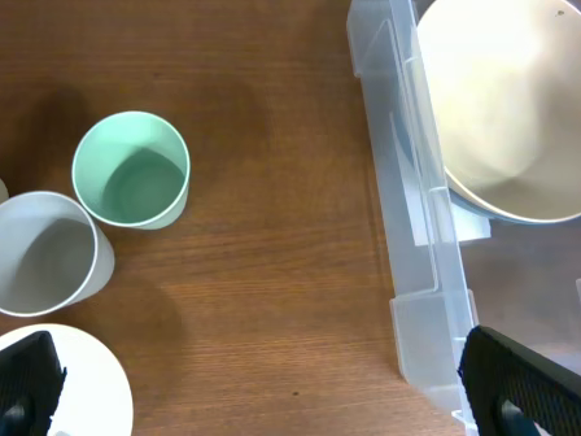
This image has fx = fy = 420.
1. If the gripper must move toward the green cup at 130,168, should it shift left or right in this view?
left
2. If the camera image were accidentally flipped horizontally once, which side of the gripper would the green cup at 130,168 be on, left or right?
right
